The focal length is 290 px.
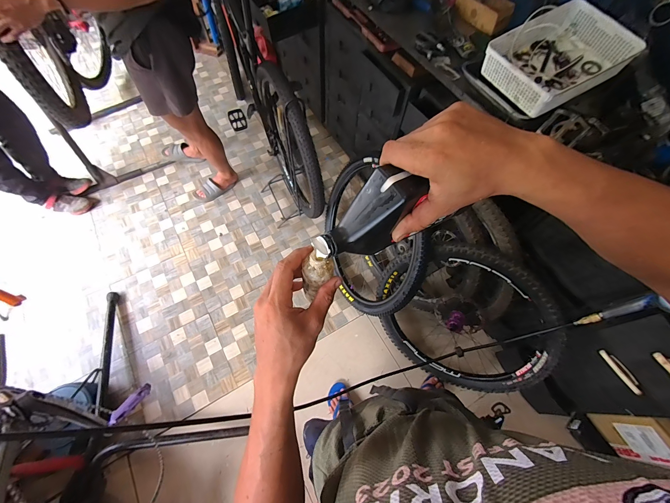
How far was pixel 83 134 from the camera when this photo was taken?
1.94 metres

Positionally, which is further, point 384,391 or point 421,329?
point 421,329

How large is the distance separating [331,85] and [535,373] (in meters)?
1.81

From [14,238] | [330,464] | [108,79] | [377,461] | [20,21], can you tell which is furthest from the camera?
[108,79]

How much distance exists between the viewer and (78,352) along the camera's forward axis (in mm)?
1364

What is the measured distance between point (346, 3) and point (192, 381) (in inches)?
74.17

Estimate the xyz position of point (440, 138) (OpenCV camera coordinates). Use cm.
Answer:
(9.6, -10.2, 26.1)

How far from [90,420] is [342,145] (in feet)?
6.12

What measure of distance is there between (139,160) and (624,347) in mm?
2483

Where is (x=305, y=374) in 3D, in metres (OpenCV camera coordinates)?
(-0.142, 0.582, 1.365)

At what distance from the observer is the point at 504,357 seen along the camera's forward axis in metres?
1.37

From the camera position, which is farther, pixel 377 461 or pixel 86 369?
pixel 86 369

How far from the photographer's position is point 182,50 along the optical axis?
1039 millimetres

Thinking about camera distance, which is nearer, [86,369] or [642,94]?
[642,94]

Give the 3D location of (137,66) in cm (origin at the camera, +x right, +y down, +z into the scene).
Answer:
(-68.1, -63.7, 99.0)

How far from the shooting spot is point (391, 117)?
4.312ft

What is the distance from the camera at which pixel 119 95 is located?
2.18 m

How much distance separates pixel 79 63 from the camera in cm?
197.8

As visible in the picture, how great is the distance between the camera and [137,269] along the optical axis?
1537 millimetres

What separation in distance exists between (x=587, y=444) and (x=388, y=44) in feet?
6.16

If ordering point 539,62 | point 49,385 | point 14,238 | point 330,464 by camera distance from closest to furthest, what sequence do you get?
point 330,464 → point 539,62 → point 49,385 → point 14,238

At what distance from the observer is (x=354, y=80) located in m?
1.50

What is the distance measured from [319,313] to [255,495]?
20.9 centimetres
